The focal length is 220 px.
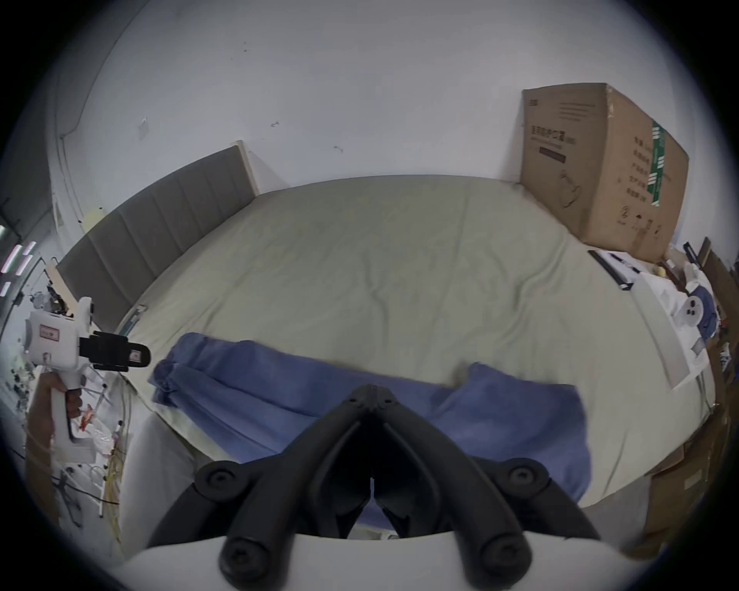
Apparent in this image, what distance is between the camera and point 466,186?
2.520 feet

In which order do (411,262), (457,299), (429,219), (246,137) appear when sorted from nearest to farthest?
(457,299) < (411,262) < (429,219) < (246,137)

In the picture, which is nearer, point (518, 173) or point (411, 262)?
point (411, 262)

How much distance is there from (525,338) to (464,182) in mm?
787

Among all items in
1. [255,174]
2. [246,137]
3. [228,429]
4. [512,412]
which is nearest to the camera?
[512,412]

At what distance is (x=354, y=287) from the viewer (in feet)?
1.282

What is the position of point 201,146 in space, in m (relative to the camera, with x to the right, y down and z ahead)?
(-1.147, -1.026, 0.969)

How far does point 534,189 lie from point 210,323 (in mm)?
1213

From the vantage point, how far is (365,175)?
3.364 ft

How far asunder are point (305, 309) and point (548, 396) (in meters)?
0.384

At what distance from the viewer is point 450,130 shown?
774 millimetres

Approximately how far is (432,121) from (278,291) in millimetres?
982

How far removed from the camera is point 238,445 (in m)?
0.189

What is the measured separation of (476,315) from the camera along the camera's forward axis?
0.309 m

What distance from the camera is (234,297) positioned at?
16.62 inches

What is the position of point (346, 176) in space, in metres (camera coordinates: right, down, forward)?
(-0.122, -0.634, 1.052)

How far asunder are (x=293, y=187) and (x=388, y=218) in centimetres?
85.6

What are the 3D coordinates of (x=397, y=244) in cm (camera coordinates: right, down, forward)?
(6.3, -11.5, 47.8)

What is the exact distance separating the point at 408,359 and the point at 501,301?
0.190m

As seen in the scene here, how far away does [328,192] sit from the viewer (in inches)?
34.21

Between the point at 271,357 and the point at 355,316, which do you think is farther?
the point at 355,316

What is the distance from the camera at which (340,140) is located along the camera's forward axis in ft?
3.002

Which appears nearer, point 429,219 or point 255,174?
point 429,219
